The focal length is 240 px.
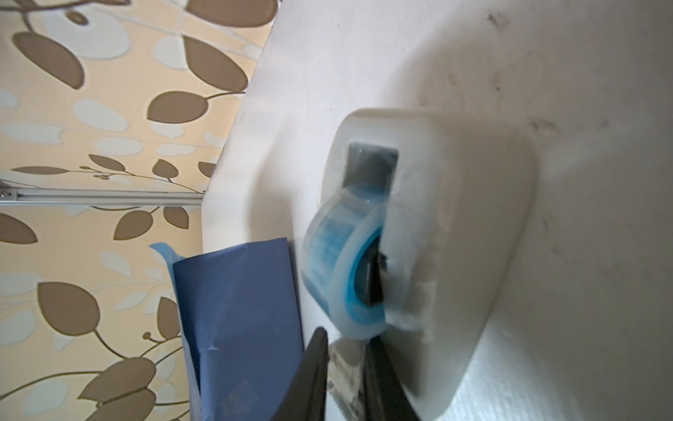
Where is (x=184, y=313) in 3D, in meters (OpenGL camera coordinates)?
(-0.122, -0.078, -0.179)

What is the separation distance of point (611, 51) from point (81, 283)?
3.036 feet

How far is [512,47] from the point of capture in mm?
83

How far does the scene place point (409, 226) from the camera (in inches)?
2.39

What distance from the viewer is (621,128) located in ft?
0.206

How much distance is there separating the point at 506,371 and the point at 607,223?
5.7 centimetres

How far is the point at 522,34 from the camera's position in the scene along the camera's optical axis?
0.265 ft

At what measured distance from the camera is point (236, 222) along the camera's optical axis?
391 millimetres

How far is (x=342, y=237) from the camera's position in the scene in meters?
0.067

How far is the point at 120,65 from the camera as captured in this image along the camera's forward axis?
0.318m

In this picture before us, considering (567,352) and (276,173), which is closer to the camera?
(567,352)

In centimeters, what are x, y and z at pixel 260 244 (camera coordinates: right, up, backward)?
(-7.2, -3.2, -20.4)

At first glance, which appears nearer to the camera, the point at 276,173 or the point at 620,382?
the point at 620,382

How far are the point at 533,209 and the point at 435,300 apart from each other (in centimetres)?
4.7

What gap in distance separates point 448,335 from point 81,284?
0.871 meters

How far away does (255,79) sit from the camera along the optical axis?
1.040 feet

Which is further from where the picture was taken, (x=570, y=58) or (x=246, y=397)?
(x=246, y=397)
